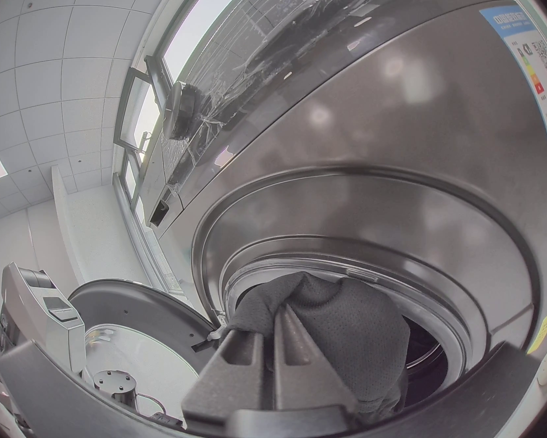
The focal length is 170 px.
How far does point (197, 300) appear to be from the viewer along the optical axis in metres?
0.296

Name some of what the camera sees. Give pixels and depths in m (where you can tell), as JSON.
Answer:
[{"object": "dark garment", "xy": [358, 331]}, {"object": "washing machine", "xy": [375, 154], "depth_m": 0.073}]

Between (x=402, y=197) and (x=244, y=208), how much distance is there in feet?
0.394

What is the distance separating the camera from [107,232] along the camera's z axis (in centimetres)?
232.1

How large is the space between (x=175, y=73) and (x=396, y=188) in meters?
2.013

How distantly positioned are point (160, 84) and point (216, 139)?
198.1 centimetres

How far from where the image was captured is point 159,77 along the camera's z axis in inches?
46.23

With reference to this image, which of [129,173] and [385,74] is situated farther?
[129,173]

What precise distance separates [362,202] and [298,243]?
5.9 cm

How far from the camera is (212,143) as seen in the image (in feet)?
0.422

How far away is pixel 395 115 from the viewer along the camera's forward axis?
0.061m

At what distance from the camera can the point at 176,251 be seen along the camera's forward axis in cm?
26.7

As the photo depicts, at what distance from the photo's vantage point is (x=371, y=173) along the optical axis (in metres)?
0.082

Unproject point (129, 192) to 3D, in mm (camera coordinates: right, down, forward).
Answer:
(-2780, -475, 2624)

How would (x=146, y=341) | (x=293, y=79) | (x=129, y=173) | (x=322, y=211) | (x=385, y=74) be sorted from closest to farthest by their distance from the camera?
(x=385, y=74) → (x=293, y=79) → (x=322, y=211) → (x=146, y=341) → (x=129, y=173)

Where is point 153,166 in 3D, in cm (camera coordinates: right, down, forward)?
(-19.1, -8.2, 22.7)

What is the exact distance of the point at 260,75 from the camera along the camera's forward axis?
82 mm

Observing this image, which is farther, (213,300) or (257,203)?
(213,300)
